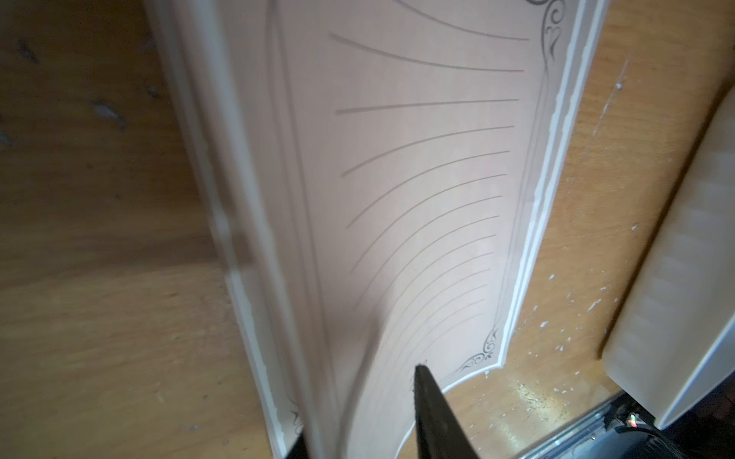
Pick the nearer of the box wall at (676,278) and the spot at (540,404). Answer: The box wall at (676,278), it seems.
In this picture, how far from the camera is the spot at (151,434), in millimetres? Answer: 118 mm from the camera.
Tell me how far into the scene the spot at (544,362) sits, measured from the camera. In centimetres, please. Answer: It's about 26.7 cm away.
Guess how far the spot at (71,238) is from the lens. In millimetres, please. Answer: 81 mm, roughly.
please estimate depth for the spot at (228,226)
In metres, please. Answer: It's 0.098 m away.
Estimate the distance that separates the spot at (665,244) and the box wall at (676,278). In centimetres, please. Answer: My estimate is 3.0 cm.
